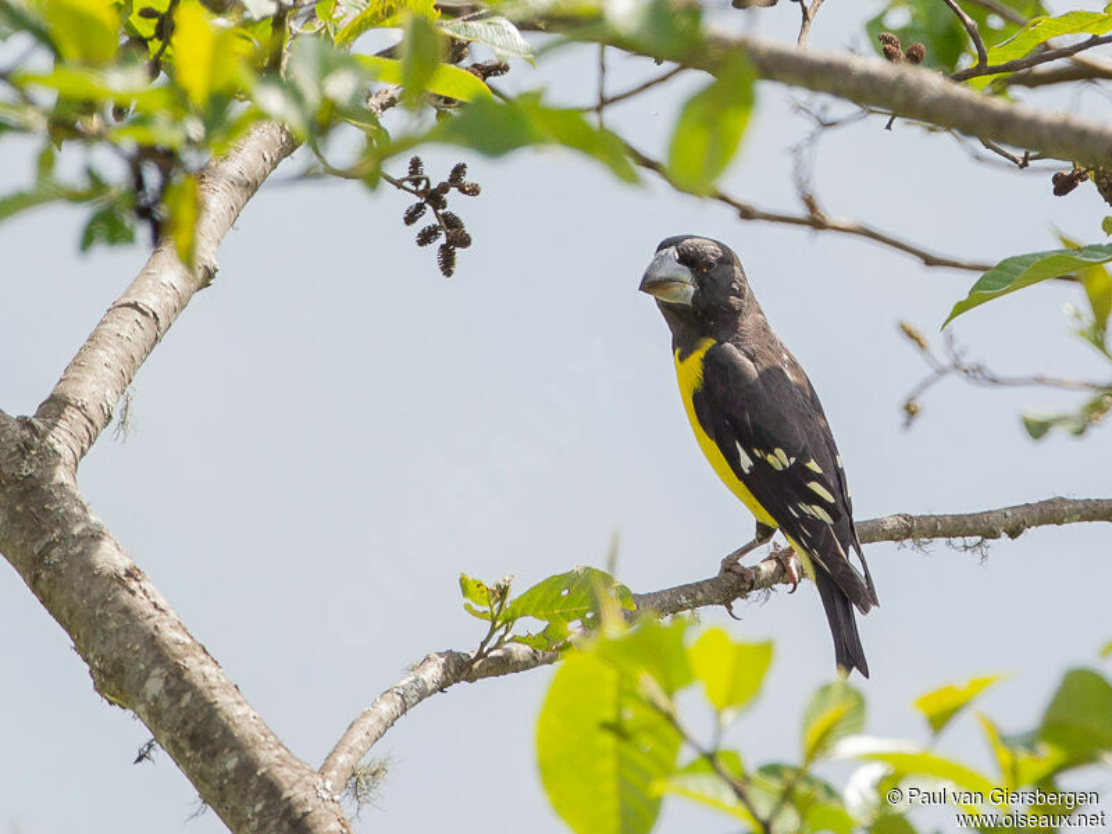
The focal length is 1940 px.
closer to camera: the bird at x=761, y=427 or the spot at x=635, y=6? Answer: the spot at x=635, y=6
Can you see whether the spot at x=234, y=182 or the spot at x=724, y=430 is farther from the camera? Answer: the spot at x=724, y=430
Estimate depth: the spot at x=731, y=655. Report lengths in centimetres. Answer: 32.1 cm
